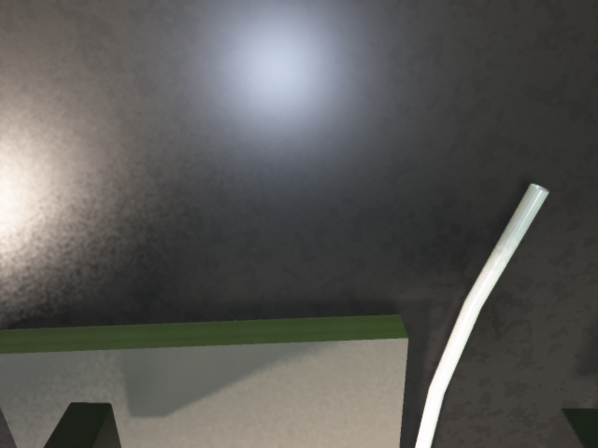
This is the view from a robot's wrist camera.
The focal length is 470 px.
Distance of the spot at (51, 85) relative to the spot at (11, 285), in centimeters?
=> 5.0 cm
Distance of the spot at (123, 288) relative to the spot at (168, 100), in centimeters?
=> 4.7 cm
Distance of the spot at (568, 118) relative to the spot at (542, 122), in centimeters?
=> 0.5 cm
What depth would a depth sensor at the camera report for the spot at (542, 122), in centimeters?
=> 9.8 cm
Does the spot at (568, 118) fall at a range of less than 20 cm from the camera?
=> yes
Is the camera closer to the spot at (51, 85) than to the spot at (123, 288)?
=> yes
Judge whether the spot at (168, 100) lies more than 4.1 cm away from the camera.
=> yes
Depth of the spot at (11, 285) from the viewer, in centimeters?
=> 11.3 cm
